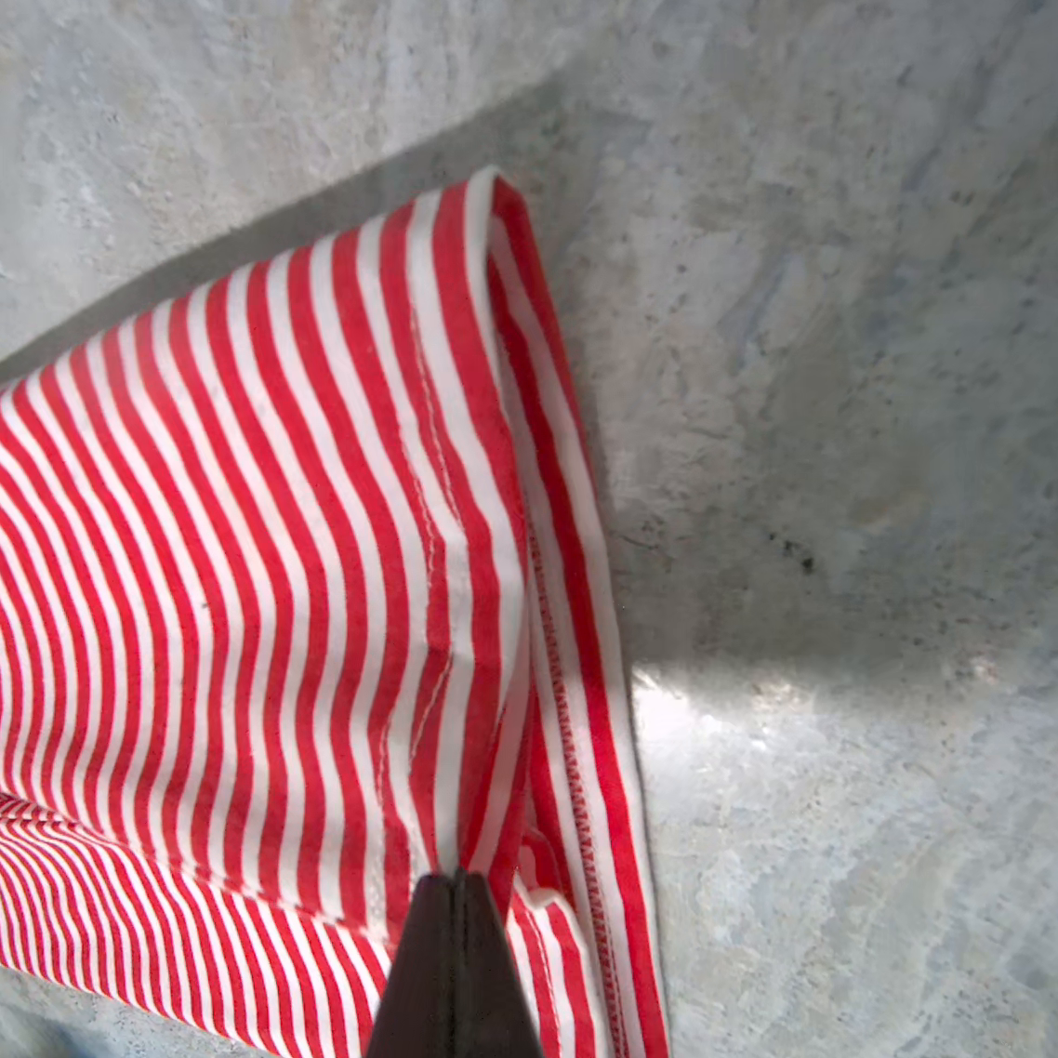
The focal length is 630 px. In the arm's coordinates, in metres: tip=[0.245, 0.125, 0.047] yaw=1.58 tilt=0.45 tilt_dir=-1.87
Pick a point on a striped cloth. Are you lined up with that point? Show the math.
Striped cloth: pixel (154, 653)
Where the gripper would land: (520, 741)
Gap right in the image ≈ -0.091 m
Gap up in the image ≈ 0.005 m
Image right, in the arm's axes = (cos(yaw), sin(yaw)) = (cos(1.58), sin(1.58)) = (-0.009, 1.000)
Image up, in the arm's axes = (-sin(yaw), cos(yaw)) = (-1.000, -0.009)
Move = gap right × image right + gap up × image up = -0.091 × (-0.009, 1.000) + 0.005 × (-1.000, -0.009) = (-0.004, -0.091) m
Goal = tip + move = (0.245, 0.125) + (-0.004, -0.091) = (0.241, 0.034) m
Distance to move = √((-0.004)² + (-0.091)²) = 0.091 m
Lined up (within 0.02 m)? 0.091 ≥ 0.02, so no
